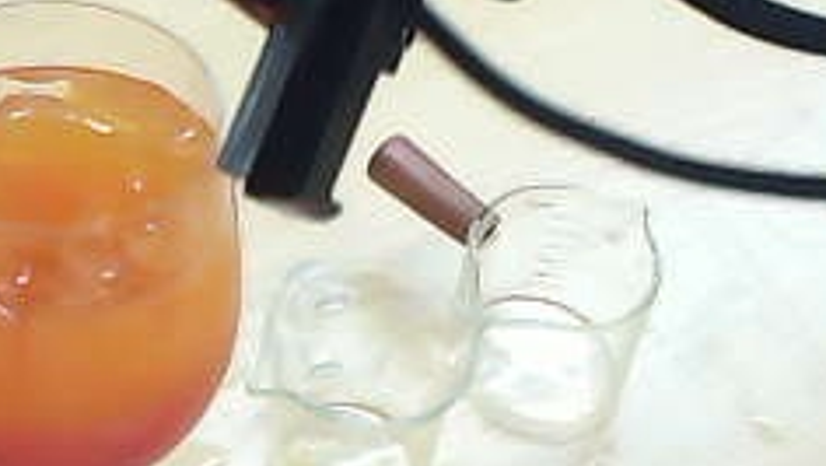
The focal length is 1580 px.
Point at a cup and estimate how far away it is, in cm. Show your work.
Pixel: (561, 261)
Edges: (477, 313), (649, 313)
Span in the image = 649 - 477 = 172 px
Physical span ≈ 5.8 cm
Depth = focal length × physical span / span in the image = 1580 × 5.8 / 172 = 53.3 cm
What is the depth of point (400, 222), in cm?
56.2
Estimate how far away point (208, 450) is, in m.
0.486
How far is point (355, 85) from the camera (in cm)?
24.6
